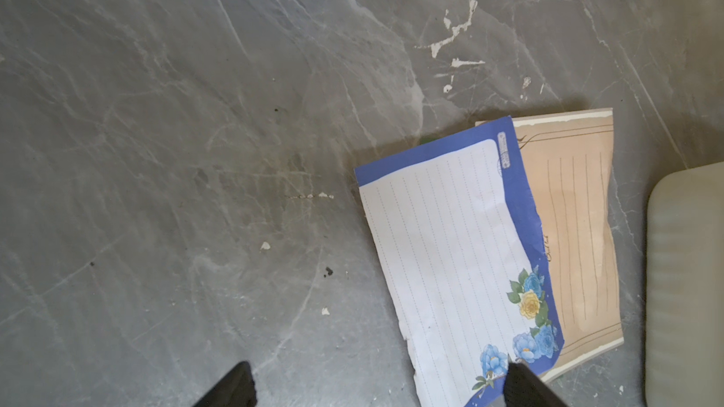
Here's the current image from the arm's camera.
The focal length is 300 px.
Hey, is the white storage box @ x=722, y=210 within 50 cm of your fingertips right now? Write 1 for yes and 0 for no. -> 1
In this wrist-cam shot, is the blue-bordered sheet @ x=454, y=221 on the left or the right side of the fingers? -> right
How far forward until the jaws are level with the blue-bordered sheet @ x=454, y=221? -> 11.4 cm
